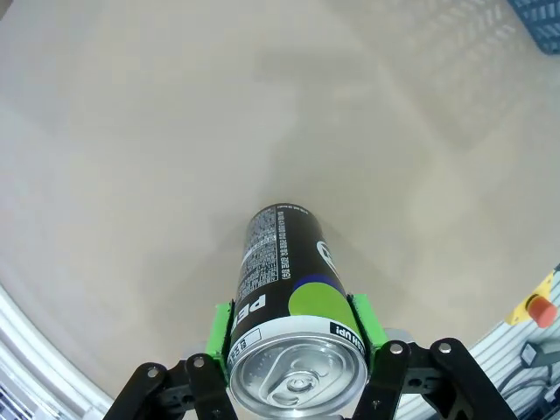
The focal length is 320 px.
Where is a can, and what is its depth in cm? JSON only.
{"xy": [296, 362], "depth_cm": 10.3}
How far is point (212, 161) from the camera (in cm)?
22.6
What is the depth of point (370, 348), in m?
0.107
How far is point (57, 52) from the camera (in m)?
0.194
